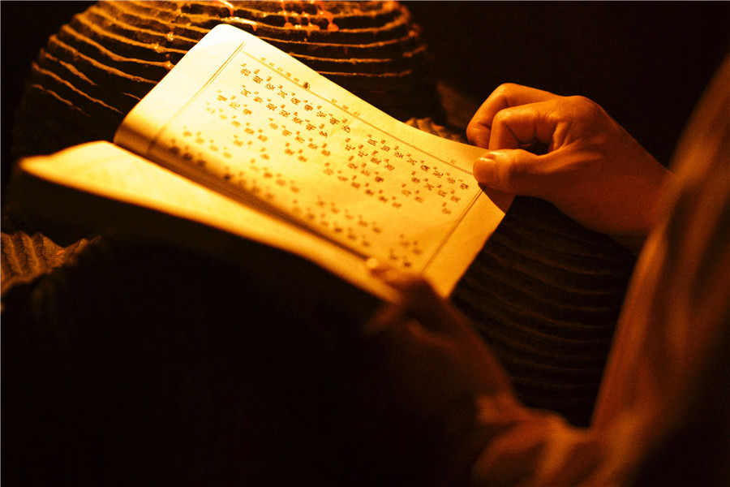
Tell me the actual length of the open book seen at x=276, y=170. (in mm) Answer in a sentence. Answer: The physical length of the open book seen at x=276, y=170 comes to roughly 280 millimeters.
Give me the depth of the open book seen at x=276, y=170. (in mm) Answer in a sentence. Answer: From where the picture was taken, the open book seen at x=276, y=170 is about 368 millimeters away.
